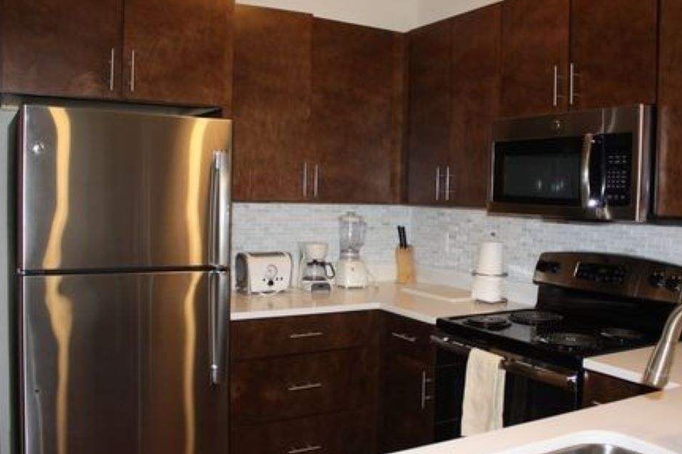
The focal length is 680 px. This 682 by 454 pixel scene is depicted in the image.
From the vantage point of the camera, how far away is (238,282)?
3383 millimetres

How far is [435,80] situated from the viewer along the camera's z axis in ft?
11.0

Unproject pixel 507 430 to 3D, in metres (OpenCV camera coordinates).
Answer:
(0.36, 0.44, 1.46)

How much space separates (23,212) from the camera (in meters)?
2.38

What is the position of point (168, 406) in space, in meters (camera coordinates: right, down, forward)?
(-0.66, 0.69, 2.62)

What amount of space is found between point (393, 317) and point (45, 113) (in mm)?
1661

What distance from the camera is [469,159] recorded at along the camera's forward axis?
3.14m

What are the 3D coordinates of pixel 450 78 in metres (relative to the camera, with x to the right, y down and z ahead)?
(0.53, -0.71, 3.26)

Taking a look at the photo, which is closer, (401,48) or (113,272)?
(113,272)

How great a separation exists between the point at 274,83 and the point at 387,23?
975 mm

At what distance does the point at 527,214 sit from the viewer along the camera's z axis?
2759 millimetres

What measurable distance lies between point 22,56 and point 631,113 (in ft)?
7.29

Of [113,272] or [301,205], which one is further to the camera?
[301,205]

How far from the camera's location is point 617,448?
1.41 metres

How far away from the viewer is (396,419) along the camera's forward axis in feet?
10.2

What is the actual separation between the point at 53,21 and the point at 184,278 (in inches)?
43.1

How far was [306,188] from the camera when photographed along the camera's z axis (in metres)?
3.34

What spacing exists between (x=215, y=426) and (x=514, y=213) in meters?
1.50

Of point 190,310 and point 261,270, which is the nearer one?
point 190,310

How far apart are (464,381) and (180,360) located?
111cm

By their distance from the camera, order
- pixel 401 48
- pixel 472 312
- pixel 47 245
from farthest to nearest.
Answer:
pixel 401 48 → pixel 472 312 → pixel 47 245

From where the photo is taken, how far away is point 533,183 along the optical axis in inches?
108

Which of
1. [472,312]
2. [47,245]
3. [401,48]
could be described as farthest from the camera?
[401,48]
